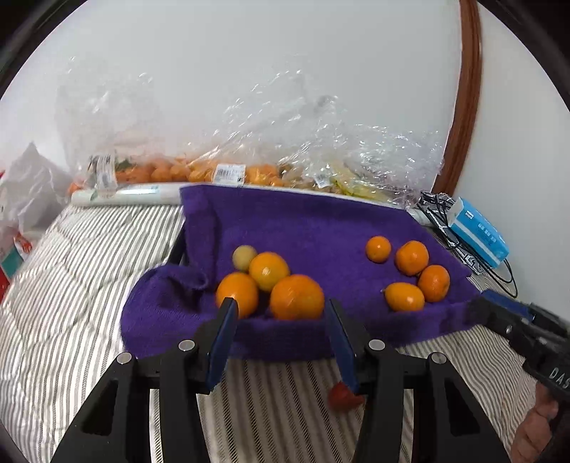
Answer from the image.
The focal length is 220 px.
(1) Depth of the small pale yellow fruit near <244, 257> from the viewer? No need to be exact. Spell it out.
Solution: Eight inches
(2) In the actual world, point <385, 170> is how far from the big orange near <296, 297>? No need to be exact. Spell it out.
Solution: Thirteen inches
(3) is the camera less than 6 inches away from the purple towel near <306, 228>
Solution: No
